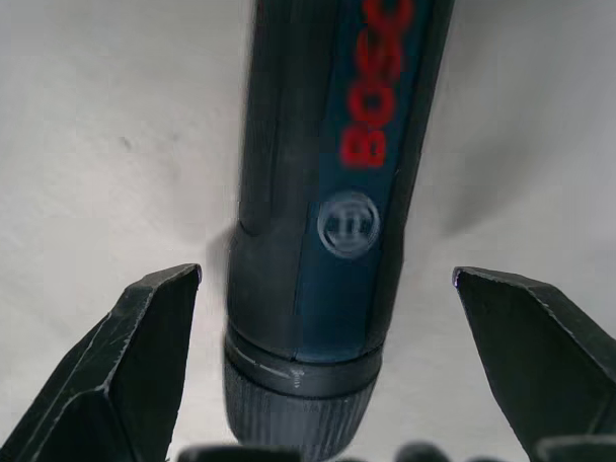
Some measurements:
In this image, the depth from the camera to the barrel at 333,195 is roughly 7 centimeters.
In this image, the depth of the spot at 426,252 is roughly 11 centimeters.
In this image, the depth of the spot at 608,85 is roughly 9 centimeters.
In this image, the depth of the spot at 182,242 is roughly 11 centimeters.
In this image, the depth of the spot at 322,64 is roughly 7 centimeters.
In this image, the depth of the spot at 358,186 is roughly 7 centimeters.
